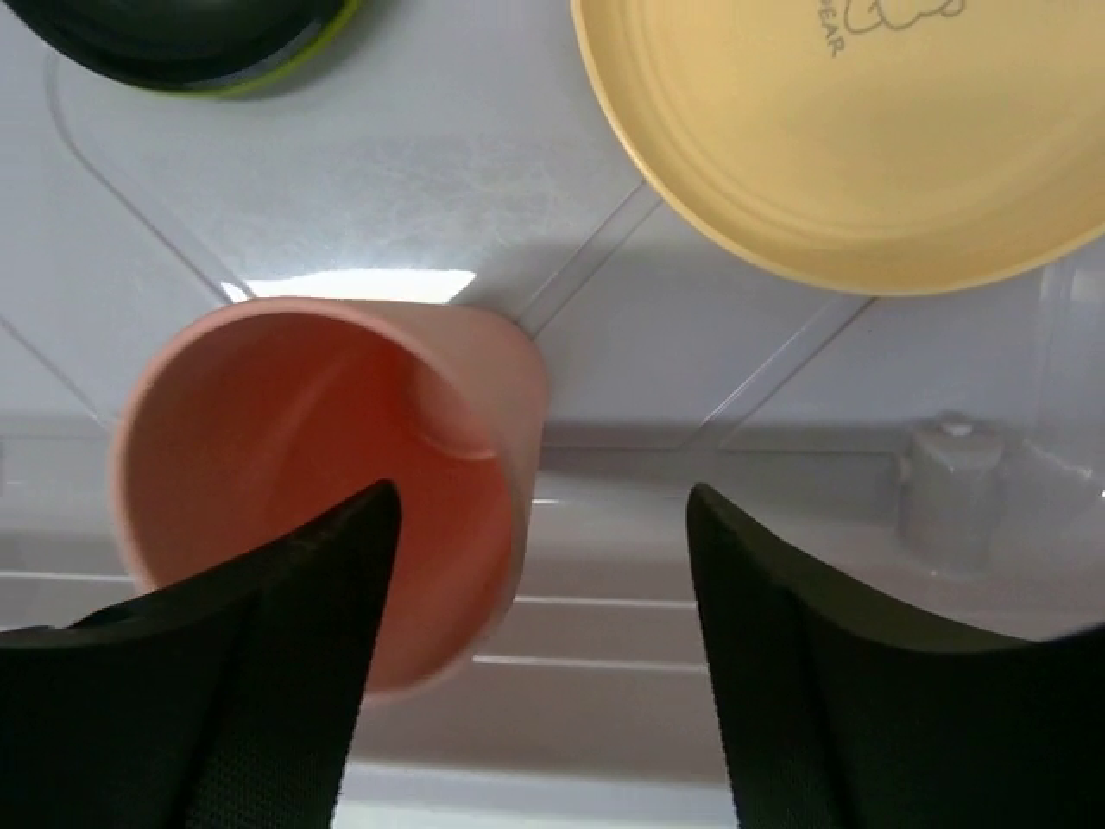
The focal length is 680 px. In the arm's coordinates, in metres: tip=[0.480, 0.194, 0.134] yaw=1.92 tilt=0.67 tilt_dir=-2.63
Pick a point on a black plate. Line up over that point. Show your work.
Black plate: at (159, 44)
Where the gripper would land: (541, 496)
Gap right in the picture ≈ -0.141 m
Gap up in the picture ≈ 0.122 m
Picture right, in the arm's axes = (cos(yaw), sin(yaw)) = (cos(1.92), sin(1.92)) = (-0.342, 0.940)
Picture up, in the arm's axes = (-sin(yaw), cos(yaw)) = (-0.940, -0.342)
Move = gap right · picture right + gap up · picture up = -0.141 · (-0.342, 0.940) + 0.122 · (-0.940, -0.342) = (-0.066, -0.174) m
Target = tip + move = (0.480, 0.194) + (-0.066, -0.174) = (0.414, 0.020) m
Distance to move = √((-0.066)² + (-0.174)²) = 0.186 m
Lined up before the move (within 0.02 m)? 0.186 ≥ 0.02, so no
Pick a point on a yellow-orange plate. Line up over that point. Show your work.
Yellow-orange plate: at (860, 145)
Where the gripper would land: (541, 496)
Gap right in the picture ≈ 0.087 m
Gap up in the picture ≈ 0.087 m
Picture right, in the arm's axes = (cos(yaw), sin(yaw)) = (cos(1.92), sin(1.92)) = (-0.342, 0.940)
Picture up, in the arm's axes = (-sin(yaw), cos(yaw)) = (-0.940, -0.342)
Move = gap right · picture right + gap up · picture up = 0.087 · (-0.342, 0.940) + 0.087 · (-0.940, -0.342) = (-0.112, 0.052) m
Target = tip + move = (0.480, 0.194) + (-0.112, 0.052) = (0.368, 0.246) m
Distance to move = √((-0.112)² + 0.052²) = 0.123 m
Lined up before the move (within 0.02 m)? 0.123 ≥ 0.02, so no
